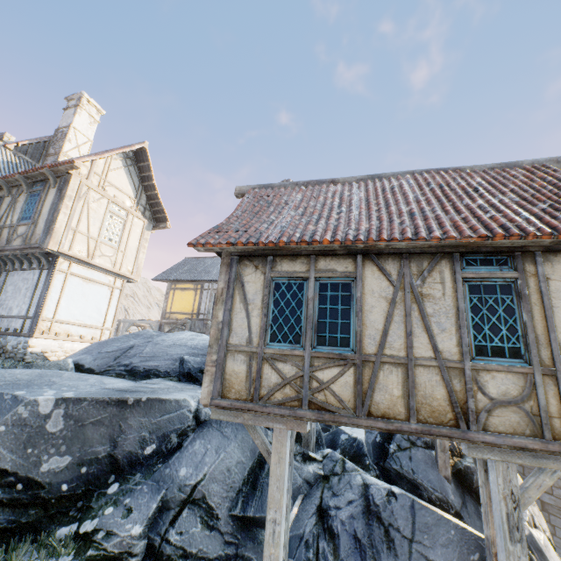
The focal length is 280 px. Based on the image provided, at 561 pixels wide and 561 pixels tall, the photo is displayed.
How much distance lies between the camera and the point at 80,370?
7227mm

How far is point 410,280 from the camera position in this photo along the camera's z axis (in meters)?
4.82

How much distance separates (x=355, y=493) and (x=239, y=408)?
365cm

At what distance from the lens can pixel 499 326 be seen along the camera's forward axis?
4.33m

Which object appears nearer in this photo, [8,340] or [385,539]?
[385,539]

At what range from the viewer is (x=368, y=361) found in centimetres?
464

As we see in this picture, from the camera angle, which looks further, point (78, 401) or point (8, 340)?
point (8, 340)

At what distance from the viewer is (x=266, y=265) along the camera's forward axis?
221 inches

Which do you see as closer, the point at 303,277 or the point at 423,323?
the point at 423,323

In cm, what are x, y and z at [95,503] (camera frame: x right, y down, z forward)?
(-316, 382, 480)

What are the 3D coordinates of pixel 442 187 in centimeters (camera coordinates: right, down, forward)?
(372, -215, 645)

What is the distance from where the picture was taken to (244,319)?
212 inches

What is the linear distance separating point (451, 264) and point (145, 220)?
43.4 ft

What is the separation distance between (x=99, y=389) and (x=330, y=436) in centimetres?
748

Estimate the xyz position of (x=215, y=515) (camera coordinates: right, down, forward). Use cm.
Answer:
(-124, 447, 533)

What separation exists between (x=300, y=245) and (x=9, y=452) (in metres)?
5.76

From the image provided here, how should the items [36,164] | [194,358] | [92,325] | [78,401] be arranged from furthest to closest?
[36,164], [92,325], [194,358], [78,401]

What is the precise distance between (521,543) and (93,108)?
77.6 feet

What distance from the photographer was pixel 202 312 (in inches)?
756

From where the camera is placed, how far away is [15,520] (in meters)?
4.48

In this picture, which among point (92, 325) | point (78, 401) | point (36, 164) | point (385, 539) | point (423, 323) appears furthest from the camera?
point (36, 164)

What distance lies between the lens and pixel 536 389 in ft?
13.1

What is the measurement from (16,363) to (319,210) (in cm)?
1051
